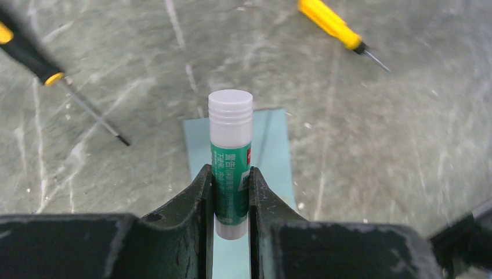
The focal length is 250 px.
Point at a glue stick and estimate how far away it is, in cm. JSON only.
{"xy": [230, 102], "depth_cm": 10.3}
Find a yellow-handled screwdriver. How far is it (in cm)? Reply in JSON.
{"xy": [318, 14], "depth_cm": 27.3}
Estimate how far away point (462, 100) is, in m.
0.39
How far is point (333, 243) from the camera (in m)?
0.03
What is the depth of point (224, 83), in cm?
25.6
